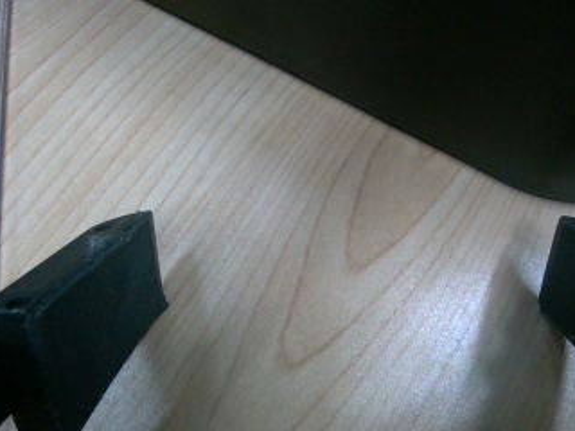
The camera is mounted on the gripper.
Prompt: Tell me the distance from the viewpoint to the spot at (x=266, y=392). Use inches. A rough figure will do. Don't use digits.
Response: Three inches.

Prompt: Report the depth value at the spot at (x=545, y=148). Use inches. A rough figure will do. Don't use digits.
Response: Three inches.

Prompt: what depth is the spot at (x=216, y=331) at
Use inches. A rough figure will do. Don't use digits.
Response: Four inches.

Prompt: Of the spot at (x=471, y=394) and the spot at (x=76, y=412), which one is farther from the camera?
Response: The spot at (x=471, y=394).

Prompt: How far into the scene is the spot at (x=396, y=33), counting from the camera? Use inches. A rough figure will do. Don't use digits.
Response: Three inches.

